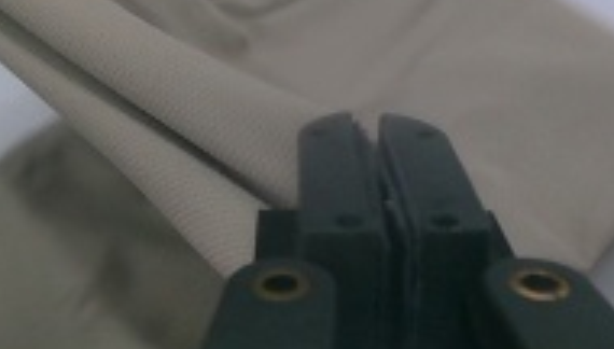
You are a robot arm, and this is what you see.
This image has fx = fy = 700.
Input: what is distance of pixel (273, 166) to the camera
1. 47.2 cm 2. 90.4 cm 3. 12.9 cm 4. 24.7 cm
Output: 3.
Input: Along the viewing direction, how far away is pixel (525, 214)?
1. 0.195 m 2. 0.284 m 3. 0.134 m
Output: 1.
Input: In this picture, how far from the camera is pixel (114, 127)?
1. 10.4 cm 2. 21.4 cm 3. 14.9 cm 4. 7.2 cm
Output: 3.
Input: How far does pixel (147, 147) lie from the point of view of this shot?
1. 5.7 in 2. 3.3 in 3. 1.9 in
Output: 1.
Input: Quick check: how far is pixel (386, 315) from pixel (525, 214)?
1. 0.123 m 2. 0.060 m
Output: 1.
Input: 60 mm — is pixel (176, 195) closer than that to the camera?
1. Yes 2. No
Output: 2.
